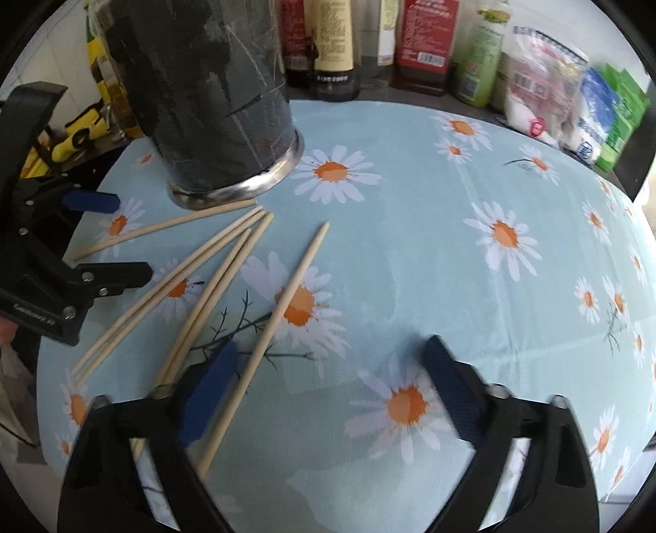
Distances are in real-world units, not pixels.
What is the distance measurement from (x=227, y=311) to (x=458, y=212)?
6.25 inches

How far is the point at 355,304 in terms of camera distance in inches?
5.05

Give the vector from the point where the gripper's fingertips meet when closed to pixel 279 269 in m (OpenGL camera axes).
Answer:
(-0.028, 0.038, -0.008)

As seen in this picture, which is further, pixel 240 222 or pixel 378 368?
pixel 240 222

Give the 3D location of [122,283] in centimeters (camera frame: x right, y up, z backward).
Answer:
(-11.8, -0.7, -11.0)

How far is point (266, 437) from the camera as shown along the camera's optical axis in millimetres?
99

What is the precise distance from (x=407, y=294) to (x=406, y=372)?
4.1cm

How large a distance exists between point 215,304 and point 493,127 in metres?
0.327

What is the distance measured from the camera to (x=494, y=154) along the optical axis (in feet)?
0.617

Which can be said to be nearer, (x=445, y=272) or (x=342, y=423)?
(x=342, y=423)

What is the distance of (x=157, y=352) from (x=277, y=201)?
12.2cm

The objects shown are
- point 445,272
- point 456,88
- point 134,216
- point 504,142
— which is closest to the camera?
point 445,272

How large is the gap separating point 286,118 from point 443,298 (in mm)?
155

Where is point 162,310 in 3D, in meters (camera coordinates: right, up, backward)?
(-0.099, -0.023, -0.127)

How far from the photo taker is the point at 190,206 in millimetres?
159

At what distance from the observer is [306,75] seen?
22.1 cm

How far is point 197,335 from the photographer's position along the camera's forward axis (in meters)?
0.120

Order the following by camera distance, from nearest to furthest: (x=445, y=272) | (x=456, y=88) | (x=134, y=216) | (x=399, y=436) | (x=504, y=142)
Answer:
(x=399, y=436) < (x=445, y=272) < (x=134, y=216) < (x=504, y=142) < (x=456, y=88)

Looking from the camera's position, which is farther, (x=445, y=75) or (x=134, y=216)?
(x=445, y=75)

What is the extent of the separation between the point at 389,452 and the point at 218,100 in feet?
0.638

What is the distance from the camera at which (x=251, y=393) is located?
109 millimetres

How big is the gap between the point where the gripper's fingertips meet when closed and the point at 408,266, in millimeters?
61

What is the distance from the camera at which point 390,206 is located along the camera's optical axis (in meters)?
0.156

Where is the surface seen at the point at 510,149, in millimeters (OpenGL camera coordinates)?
(198, 134, -195)

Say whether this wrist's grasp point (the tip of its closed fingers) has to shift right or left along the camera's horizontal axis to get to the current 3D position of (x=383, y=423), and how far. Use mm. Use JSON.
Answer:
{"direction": "right", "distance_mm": 25}

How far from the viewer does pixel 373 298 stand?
0.424 feet

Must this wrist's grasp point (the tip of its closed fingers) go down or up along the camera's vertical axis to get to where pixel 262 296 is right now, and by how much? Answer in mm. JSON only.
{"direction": "up", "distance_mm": 24}
